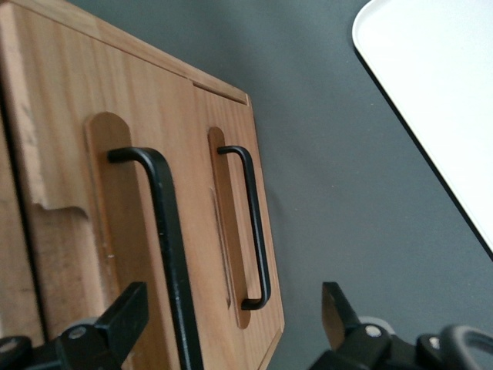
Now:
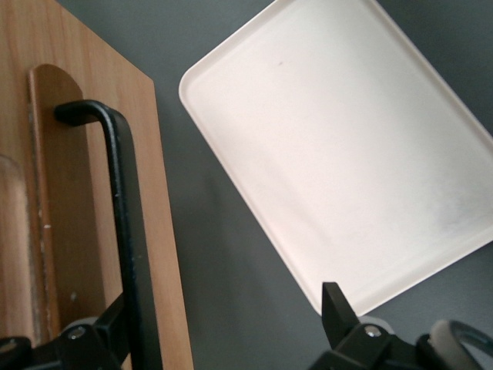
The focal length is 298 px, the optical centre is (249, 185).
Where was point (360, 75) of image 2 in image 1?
out of view
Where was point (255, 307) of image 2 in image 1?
[432, 271]
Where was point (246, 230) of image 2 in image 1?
[429, 191]
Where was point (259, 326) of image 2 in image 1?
[436, 290]
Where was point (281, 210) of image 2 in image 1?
[478, 170]
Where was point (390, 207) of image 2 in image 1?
out of view
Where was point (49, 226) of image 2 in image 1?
moved
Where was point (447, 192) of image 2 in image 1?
out of view
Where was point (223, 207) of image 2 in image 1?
[402, 165]
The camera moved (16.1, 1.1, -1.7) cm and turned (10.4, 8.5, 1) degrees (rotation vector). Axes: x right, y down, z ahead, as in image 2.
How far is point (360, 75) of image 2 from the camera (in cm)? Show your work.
Match in image 1: out of view, so can't triangulate
Estimated depth ≈ 35.7 cm
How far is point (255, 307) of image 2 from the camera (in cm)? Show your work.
Match in image 1: (432, 271)
Lens distortion: small
With the camera's turn undone = (432, 271) rotated by (-10.4, -8.5, -1) degrees = (388, 321)
Parallax in x = 388 - 255 = 133 px
Pixels from centre = 388 - 249 = 139 px
Depth = (focal length × move right - pixels from centre × move ahead) / parallax = (298 × 16.1 - 139 × (-1.7)) / 133 = (4797.8 - (-236.3)) / 133 = 5034.1 / 133 = 37.9 cm
